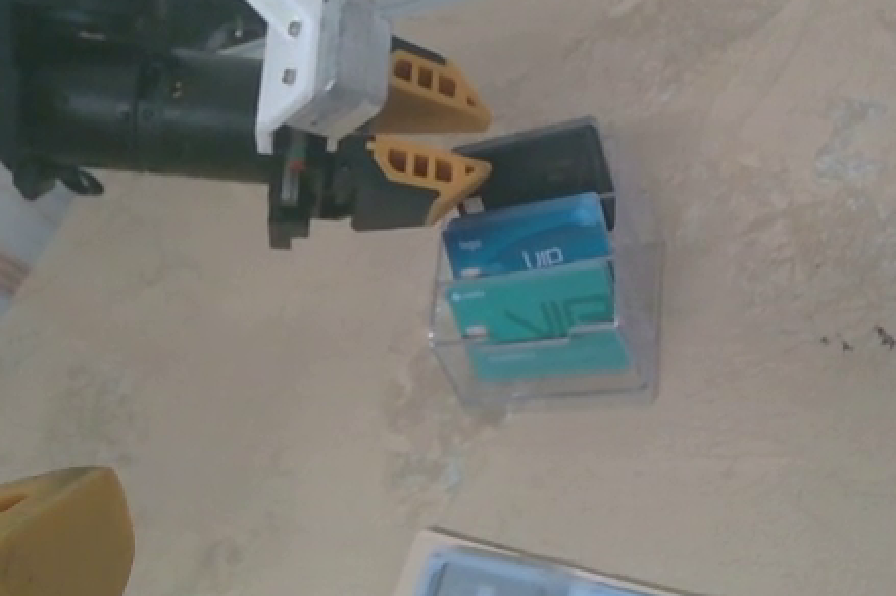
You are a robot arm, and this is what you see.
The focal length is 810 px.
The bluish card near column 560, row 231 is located 12.0in from the end effector's fingertips.
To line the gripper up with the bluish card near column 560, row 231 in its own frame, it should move 0.6in to the right and 4.4in down.
